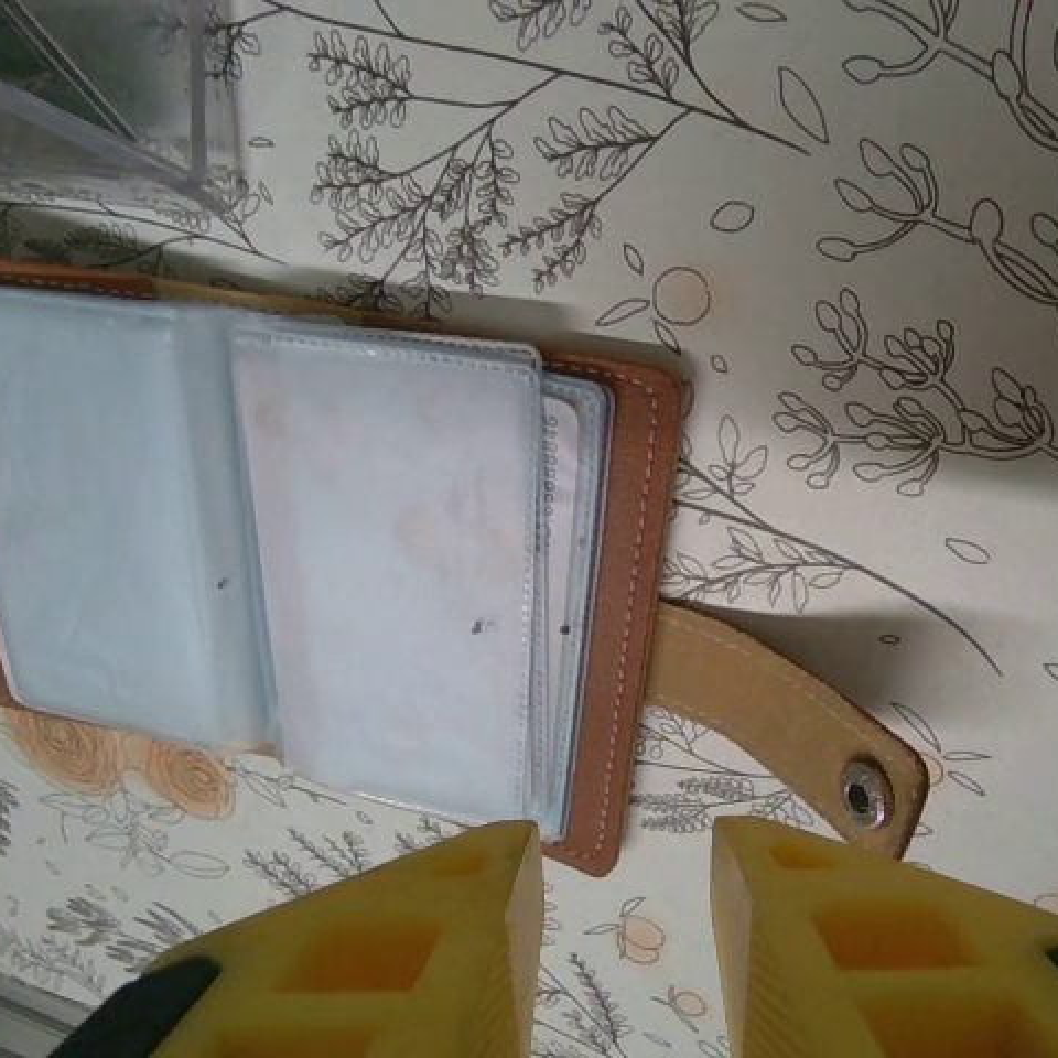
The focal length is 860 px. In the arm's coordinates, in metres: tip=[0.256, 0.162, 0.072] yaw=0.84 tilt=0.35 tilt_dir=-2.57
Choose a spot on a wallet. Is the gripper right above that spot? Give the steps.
Wallet: at (644, 552)
Where the gripper would land: (739, 622)
Offset right in the picture ~ -0.016 m
Offset up in the picture ~ 0.011 m
Picture right, in the arm's axes = (cos(yaw), sin(yaw)) = (cos(0.84), sin(0.84)) = (0.667, 0.745)
Picture up, in the arm's axes = (-sin(yaw), cos(yaw)) = (-0.745, 0.667)
Move = offset right * picture right + offset up * picture up = -0.016 * (0.667, 0.745) + 0.011 * (-0.745, 0.667) = (-0.019, -0.005) m
New position = tip + move = (0.256, 0.162) + (-0.019, -0.005) = (0.237, 0.157) m
Distance to move = sqrt((-0.019)**2 + (-0.005)**2) = 0.01965 m
Lined up (within 0.02 m)? 0.01965 < 0.02, so yes
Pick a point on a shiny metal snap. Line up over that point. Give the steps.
Shiny metal snap: at (862, 794)
Where the gripper would land: (739, 622)
Offset right in the picture ~ 0.023 m
Offset up in the picture ~ -0.018 m
Picture right, in the arm's axes = (cos(yaw), sin(yaw)) = (cos(0.84), sin(0.84)) = (0.667, 0.745)
Picture up, in the arm's axes = (-sin(yaw), cos(yaw)) = (-0.745, 0.667)
Move = offset right * picture right + offset up * picture up = 0.023 * (0.667, 0.745) + (-0.018) * (-0.745, 0.667) = (0.029, 0.005) m
New position = tip + move = (0.256, 0.162) + (0.029, 0.005) = (0.285, 0.167) m
Distance to move = sqrt(0.029**2 + 0.005**2) = 0.029 m
Lined up already (within 0.02 m)? 0.029 >= 0.02, so no
